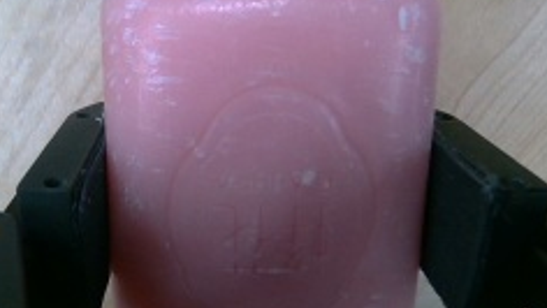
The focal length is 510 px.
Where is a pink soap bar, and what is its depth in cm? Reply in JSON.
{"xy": [270, 61], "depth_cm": 6.8}
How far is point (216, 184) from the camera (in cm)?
7.1
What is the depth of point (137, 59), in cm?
6.9
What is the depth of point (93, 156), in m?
0.079
